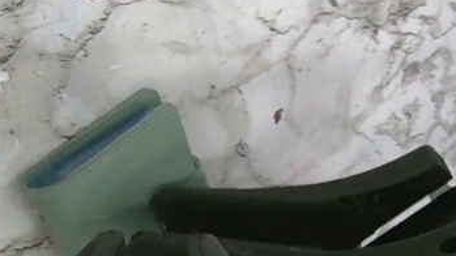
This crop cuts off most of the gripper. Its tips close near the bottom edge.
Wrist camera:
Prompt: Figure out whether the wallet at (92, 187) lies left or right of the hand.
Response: Left.

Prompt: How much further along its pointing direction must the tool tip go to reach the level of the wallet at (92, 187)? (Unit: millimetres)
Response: 51 millimetres.

